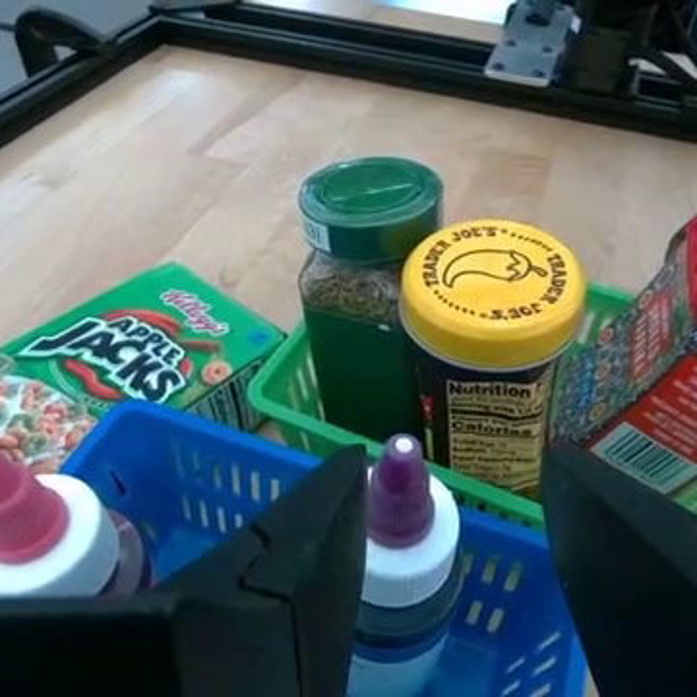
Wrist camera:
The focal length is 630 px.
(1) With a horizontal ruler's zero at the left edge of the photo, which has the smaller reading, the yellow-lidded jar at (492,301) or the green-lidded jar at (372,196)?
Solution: the green-lidded jar
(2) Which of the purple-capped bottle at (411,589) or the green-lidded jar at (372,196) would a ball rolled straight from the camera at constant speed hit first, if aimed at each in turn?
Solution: the purple-capped bottle
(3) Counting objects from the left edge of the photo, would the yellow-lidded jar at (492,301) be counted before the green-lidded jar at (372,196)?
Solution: no
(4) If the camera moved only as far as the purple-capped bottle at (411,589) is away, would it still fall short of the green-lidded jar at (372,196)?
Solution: yes
